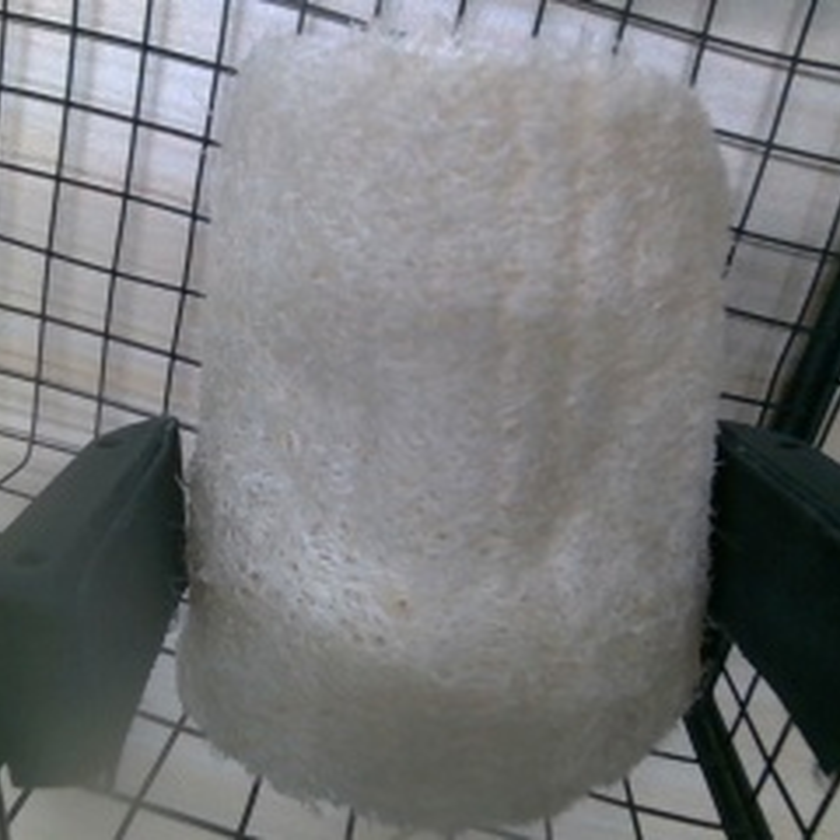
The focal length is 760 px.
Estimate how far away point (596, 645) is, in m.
0.076
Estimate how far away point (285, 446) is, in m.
0.075
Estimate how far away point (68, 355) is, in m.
0.148
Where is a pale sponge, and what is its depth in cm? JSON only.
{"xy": [460, 327], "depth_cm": 6.8}
